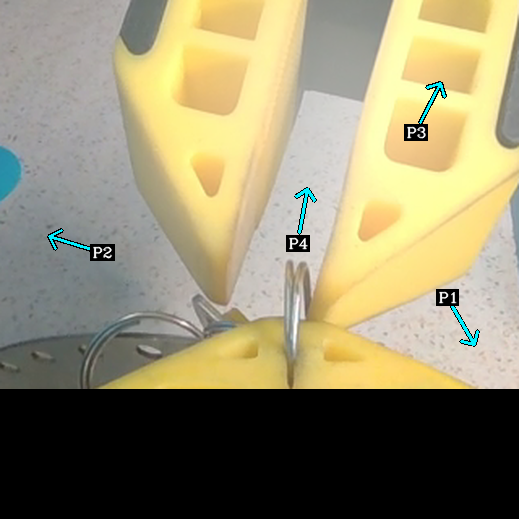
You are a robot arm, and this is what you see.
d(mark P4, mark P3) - 33 cm
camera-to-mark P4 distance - 43 cm
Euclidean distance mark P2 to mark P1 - 26 cm
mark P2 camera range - 40 cm
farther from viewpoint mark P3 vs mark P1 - mark P1
